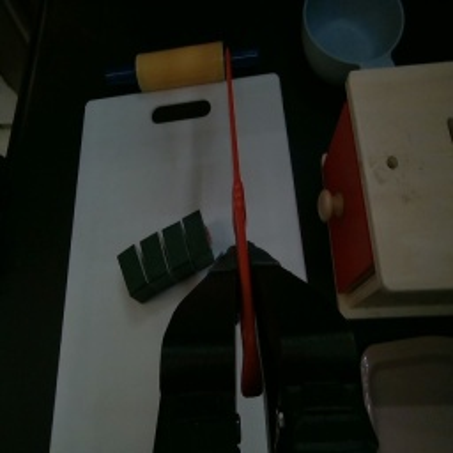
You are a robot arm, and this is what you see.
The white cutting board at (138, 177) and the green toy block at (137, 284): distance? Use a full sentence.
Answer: The real-world distance between the white cutting board at (138, 177) and the green toy block at (137, 284) is approximately 0.118 meters.
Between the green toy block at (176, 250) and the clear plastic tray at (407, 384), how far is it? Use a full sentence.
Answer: The vector from the clear plastic tray at (407, 384) to the green toy block at (176, 250) has a length of 0.247 meters.
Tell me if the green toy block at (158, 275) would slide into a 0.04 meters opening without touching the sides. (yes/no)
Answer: yes
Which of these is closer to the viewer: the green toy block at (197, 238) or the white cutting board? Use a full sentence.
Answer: Weighing the green toy block at (197, 238) against the white cutting board for camera distance, the nearer is the green toy block.
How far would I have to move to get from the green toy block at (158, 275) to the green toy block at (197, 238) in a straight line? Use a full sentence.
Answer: The direct distance between the green toy block at (158, 275) and the green toy block at (197, 238) works out to 0.048 meters.
